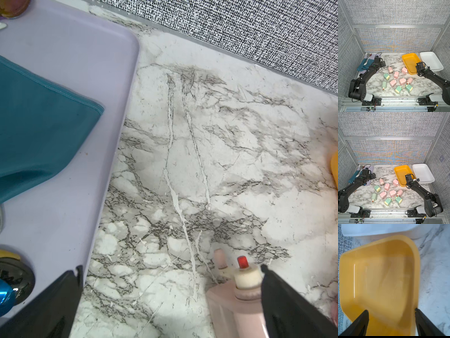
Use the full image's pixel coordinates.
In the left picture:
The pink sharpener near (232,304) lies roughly 4.8 inches from the fingertips.
